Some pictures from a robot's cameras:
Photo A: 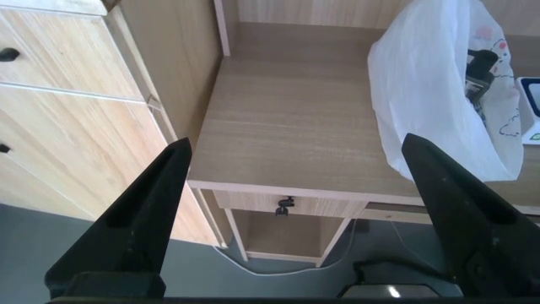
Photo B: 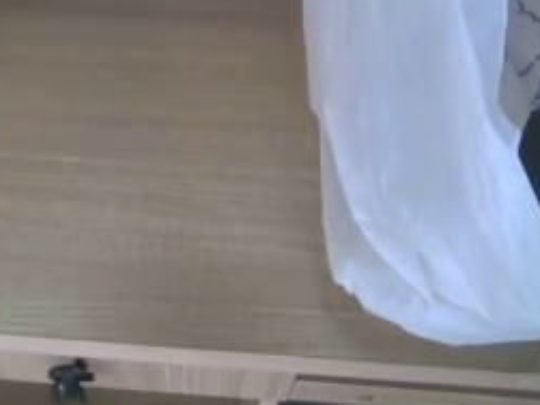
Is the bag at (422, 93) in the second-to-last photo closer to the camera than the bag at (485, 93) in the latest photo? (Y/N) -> N
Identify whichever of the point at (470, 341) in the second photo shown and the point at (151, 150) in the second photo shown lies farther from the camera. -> point at (151, 150) in the second photo shown
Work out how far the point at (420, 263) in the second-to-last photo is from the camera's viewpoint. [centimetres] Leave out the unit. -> 107.2
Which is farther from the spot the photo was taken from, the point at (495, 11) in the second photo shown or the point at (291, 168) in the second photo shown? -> point at (291, 168) in the second photo shown
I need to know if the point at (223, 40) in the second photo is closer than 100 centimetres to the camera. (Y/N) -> Y
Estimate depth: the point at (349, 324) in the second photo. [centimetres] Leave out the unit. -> 44.2
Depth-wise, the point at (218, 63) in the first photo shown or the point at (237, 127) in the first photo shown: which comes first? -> point at (237, 127) in the first photo shown
